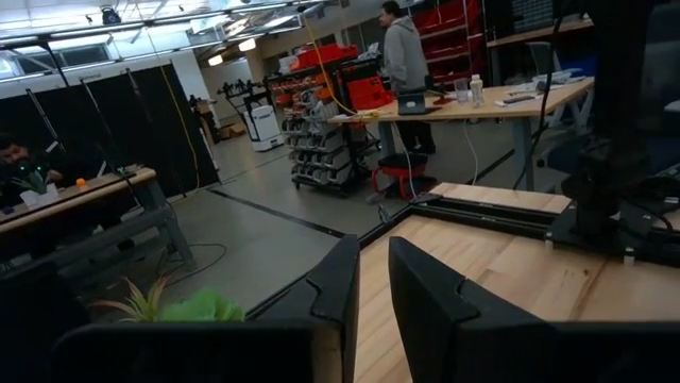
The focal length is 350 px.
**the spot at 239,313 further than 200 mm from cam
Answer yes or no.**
yes

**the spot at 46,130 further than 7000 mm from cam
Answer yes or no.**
no

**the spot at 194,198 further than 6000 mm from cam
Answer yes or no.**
no

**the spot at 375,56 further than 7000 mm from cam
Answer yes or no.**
no

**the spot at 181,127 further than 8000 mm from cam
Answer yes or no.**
no

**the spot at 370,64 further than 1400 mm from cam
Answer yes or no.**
yes

